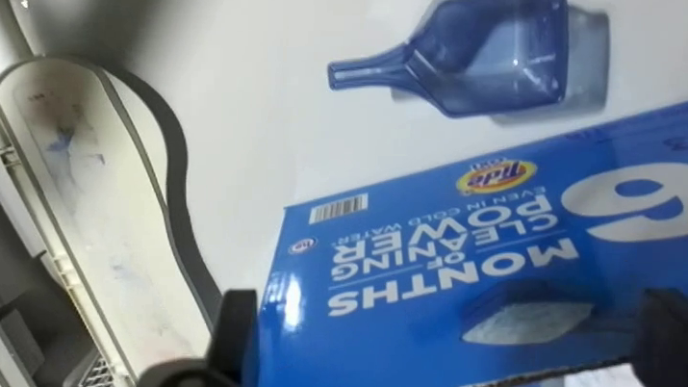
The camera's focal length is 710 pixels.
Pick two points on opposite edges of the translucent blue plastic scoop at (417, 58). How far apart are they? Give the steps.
Real span ≈ 13.3 cm
Opposite edges: (328, 67), (567, 43)
Apparent span = √((567 − 328)² + (67 − 43)²) = 240 px
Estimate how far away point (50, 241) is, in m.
0.516
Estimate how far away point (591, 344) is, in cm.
26.2
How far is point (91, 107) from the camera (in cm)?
45.9
